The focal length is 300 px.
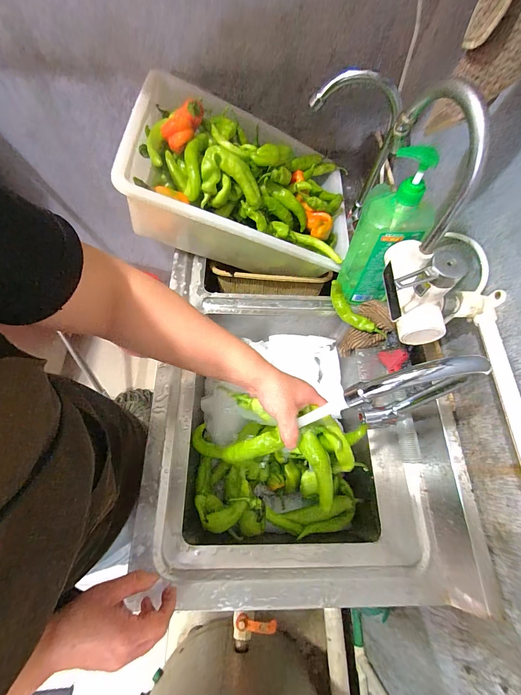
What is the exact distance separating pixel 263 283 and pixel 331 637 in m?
0.996

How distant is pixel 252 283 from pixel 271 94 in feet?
1.451

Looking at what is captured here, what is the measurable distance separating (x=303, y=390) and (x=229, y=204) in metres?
0.427

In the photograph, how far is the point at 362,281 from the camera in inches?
22.14

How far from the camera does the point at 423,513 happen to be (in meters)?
0.488

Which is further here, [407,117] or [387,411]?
[387,411]

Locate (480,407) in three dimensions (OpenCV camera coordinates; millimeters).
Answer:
(330, 90, 453)

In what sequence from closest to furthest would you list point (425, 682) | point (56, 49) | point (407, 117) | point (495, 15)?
point (495, 15), point (407, 117), point (425, 682), point (56, 49)

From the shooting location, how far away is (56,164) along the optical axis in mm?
911

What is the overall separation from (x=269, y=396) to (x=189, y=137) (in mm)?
498

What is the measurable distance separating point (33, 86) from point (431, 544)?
126.0 centimetres

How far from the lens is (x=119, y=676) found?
1.079 meters

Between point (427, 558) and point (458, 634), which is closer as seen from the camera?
point (427, 558)

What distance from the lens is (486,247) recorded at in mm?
449

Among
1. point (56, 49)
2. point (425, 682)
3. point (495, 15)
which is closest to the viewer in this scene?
point (495, 15)

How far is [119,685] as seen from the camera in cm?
106.2

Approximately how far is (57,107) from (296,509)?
1093 mm

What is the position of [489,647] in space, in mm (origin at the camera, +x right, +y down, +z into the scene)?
(326, 426, 430)

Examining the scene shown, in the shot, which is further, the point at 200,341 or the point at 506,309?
the point at 506,309

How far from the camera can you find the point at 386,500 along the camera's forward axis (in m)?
0.495

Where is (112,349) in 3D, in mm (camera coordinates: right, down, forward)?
(-650, 7, 1328)

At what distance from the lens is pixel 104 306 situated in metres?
0.319

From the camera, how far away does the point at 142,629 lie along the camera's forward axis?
1.026 feet
